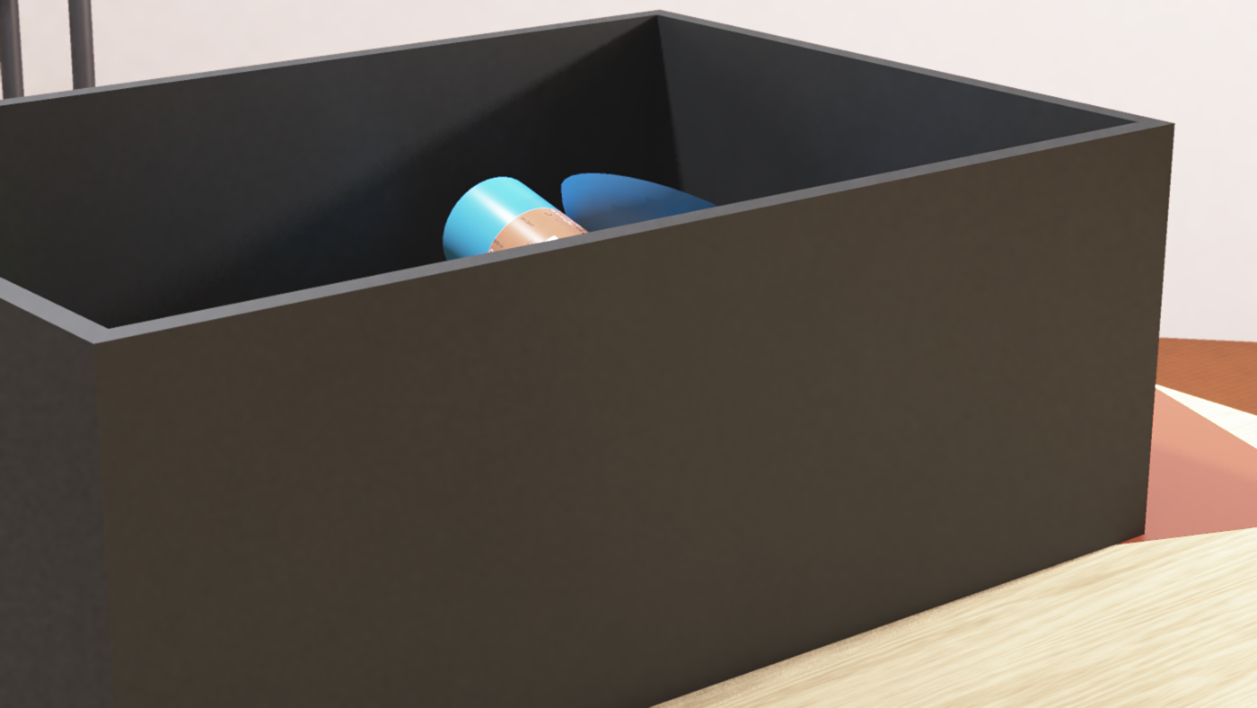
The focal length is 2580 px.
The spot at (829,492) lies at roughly 119.2 cm from the camera.
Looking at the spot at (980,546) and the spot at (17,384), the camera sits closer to the spot at (17,384).
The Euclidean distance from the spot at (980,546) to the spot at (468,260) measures 36.0 cm.
